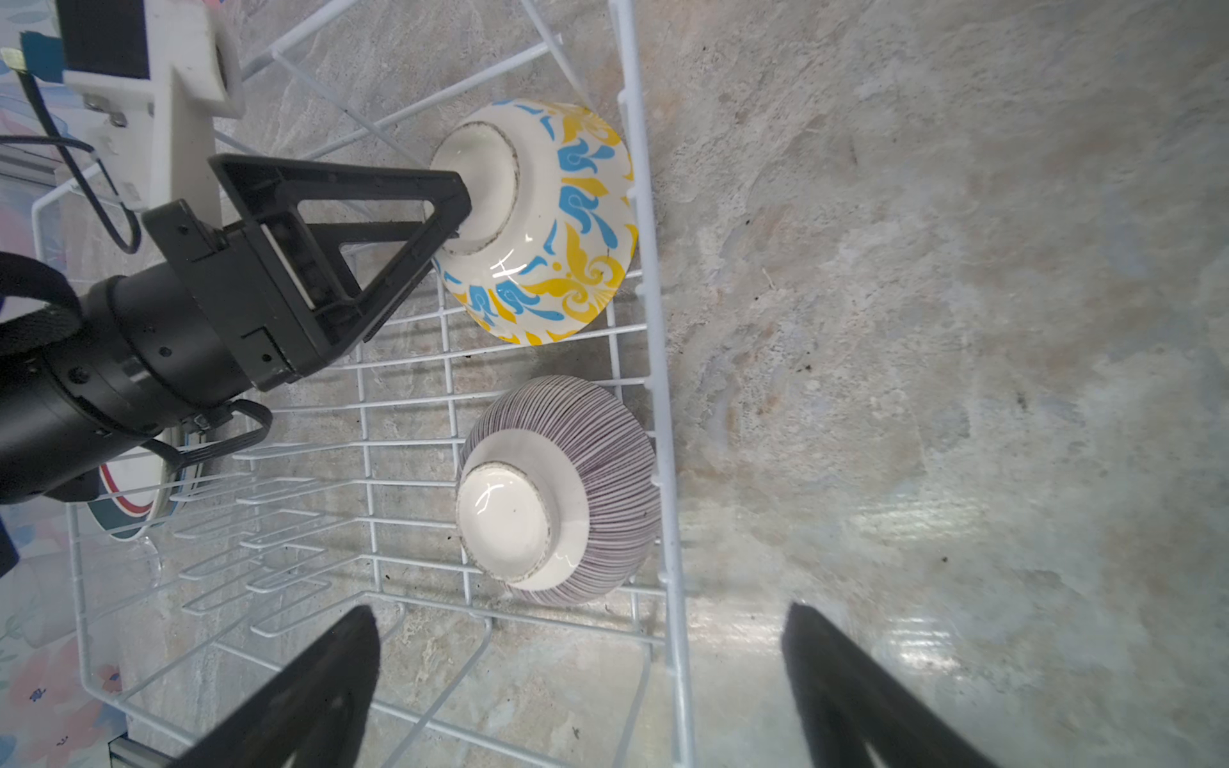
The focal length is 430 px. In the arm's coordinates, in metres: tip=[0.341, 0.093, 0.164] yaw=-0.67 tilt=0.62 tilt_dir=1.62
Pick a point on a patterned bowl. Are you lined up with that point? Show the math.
Patterned bowl: pixel (535, 260)
Going straight down, the gripper lands at: (696, 481)
Gap right in the picture ≈ -0.055 m
Gap up in the picture ≈ 0.100 m
Picture right, in the arm's axes = (cos(yaw), sin(yaw)) = (cos(-0.67), sin(-0.67)) = (0.784, -0.621)
Picture up, in the arm's axes = (-sin(yaw), cos(yaw)) = (0.621, 0.784)
Move = gap right · picture right + gap up · picture up = -0.055 · (0.784, -0.621) + 0.100 · (0.621, 0.784) = (0.019, 0.113) m
New position = tip + move = (0.341, 0.093) + (0.019, 0.113) = (0.360, 0.206) m
Distance to move = √(0.019² + 0.113²) = 0.115 m
Lined up (within 0.02 m)? 0.115 ≥ 0.02, so no
